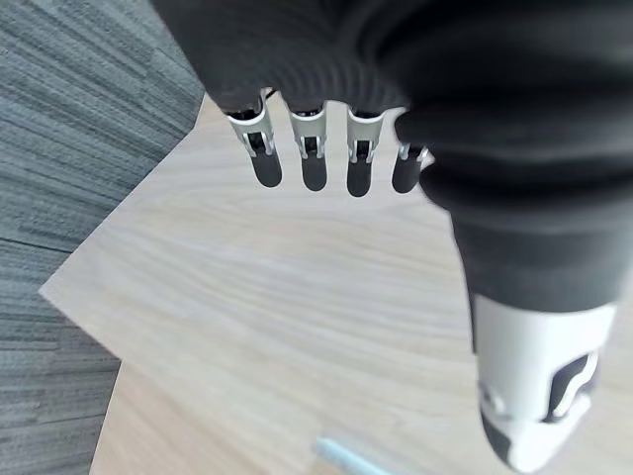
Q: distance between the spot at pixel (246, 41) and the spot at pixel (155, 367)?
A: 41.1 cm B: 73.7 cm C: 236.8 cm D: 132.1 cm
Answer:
A
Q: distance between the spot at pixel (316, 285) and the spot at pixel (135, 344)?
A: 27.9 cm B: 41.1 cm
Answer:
A
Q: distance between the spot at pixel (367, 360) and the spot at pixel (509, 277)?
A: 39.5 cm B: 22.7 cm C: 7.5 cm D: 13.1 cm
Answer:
B
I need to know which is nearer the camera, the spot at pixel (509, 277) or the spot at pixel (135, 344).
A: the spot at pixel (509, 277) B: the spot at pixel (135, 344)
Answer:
A
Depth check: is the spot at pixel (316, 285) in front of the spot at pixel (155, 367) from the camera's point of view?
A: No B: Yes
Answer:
B
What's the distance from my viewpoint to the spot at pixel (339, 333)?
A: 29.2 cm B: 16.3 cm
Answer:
A
